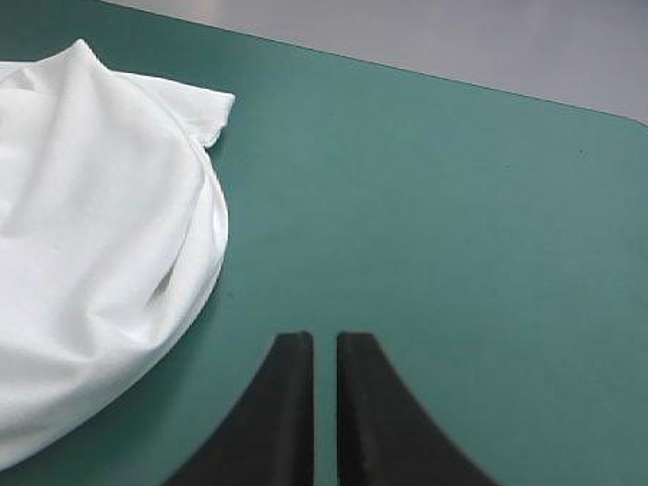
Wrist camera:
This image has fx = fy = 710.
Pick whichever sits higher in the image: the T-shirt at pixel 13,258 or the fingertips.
The T-shirt at pixel 13,258 is higher in the image.
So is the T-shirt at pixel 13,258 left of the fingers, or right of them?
It's left for the T-shirt at pixel 13,258.
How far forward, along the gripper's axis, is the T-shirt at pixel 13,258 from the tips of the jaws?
0.217 meters more.
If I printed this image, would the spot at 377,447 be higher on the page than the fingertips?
No.
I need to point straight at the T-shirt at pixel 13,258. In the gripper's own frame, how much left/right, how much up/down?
Move 0.150 meters left and 0.081 meters down.
